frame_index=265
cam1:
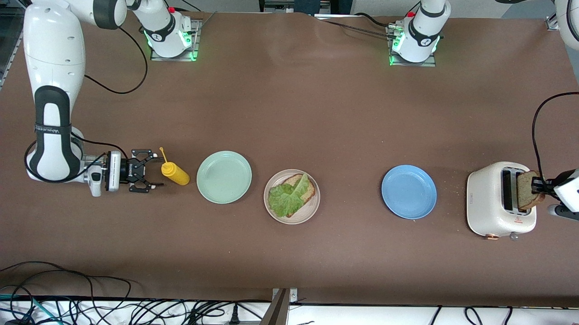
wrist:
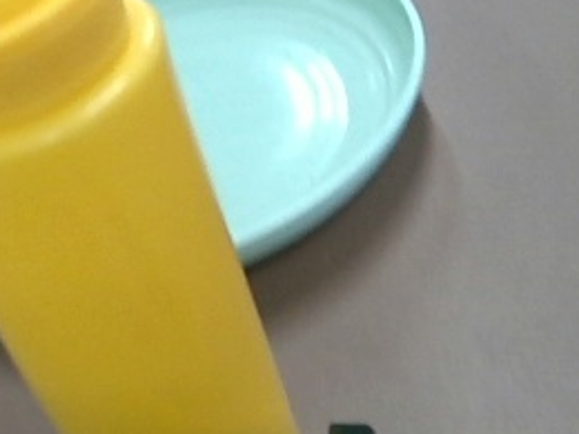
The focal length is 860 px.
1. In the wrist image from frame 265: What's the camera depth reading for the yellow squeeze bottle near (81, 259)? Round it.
That's 5 in.
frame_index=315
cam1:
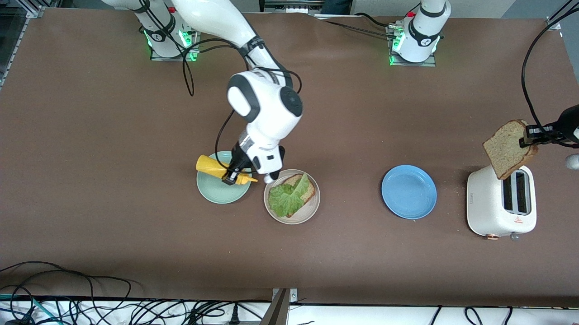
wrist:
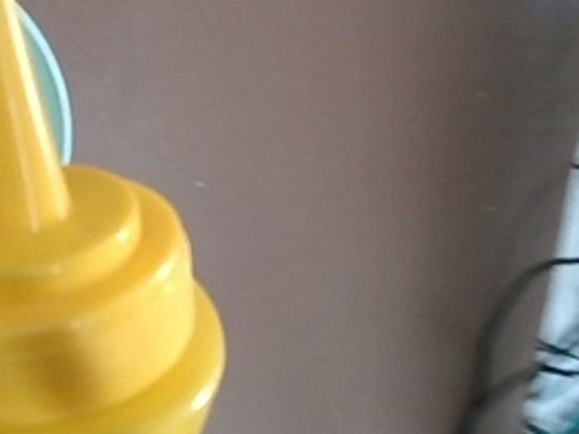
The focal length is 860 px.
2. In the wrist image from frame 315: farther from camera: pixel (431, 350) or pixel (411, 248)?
Pixel (431, 350) is farther.
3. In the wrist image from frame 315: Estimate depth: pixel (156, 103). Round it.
Maybe 15 in.
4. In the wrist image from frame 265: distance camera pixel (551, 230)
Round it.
About 10 in from the camera.
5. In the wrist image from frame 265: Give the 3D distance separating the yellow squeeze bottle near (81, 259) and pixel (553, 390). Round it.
I get 6 in.
